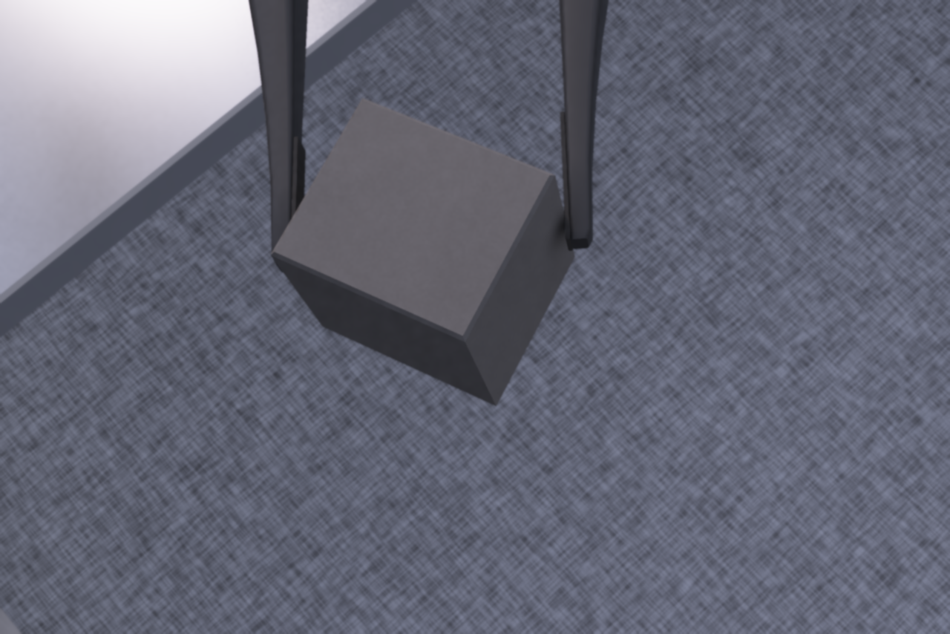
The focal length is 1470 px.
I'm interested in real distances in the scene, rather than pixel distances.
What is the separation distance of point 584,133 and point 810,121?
3.570ft

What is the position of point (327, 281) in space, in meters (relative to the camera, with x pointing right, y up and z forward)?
(-0.027, 0.006, 0.268)

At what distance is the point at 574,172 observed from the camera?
0.932ft

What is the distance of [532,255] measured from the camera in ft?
0.90

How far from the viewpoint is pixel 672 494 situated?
123.0 centimetres

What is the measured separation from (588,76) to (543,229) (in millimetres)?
36

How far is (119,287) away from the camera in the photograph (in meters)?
1.28

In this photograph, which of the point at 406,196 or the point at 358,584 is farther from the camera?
the point at 358,584

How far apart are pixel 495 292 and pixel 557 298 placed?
3.347 ft

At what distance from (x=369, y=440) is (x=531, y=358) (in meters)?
0.15

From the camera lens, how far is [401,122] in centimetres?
27.5

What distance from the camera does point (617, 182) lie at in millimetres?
1311

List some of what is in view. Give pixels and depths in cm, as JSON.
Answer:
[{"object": "block", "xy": [428, 249], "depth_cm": 26.5}]

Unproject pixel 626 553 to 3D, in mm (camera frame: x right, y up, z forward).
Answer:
(125, -195, 1216)

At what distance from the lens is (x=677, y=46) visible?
1350 mm

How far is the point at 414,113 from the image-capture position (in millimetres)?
1332

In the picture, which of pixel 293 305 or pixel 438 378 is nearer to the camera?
pixel 438 378

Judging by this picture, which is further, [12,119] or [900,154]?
[900,154]
